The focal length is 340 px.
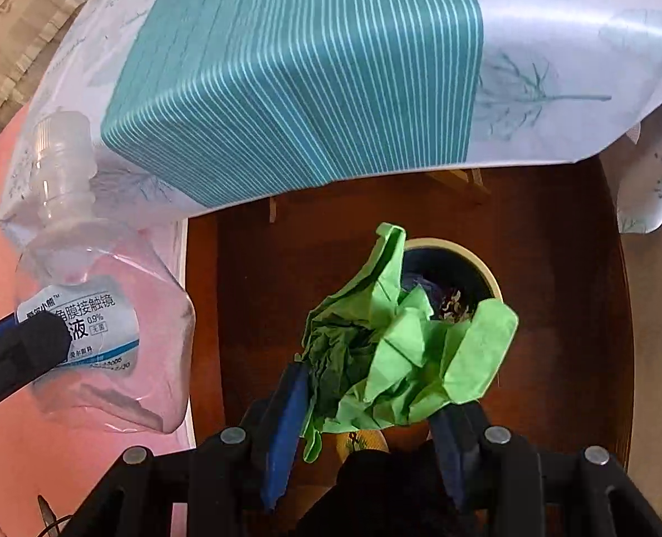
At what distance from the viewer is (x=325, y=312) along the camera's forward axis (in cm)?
10.9

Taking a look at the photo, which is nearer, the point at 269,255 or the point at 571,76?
the point at 571,76

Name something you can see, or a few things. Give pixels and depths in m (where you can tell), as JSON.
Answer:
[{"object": "round waste bin", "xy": [478, 267]}, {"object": "dark wooden floor", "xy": [555, 260], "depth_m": 0.627}]

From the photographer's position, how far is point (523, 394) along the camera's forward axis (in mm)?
606

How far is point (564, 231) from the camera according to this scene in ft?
2.06

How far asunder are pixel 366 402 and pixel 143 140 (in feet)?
0.56

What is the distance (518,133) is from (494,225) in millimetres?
569

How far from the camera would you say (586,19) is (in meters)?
0.09

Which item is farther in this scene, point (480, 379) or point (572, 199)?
point (572, 199)

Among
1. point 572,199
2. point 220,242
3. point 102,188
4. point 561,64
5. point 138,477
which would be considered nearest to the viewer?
point 138,477

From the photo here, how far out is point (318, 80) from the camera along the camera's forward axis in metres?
0.13

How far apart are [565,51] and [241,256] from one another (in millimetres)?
797

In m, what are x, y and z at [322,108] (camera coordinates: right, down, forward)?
(-0.005, -0.074, 0.148)

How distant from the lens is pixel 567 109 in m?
0.14

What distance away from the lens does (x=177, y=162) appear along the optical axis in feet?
0.58

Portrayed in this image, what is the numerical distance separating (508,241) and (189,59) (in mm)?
688

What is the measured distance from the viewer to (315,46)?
12.5 cm

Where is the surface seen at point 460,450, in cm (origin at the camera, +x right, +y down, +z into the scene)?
(2.9, 4.2, 6.6)
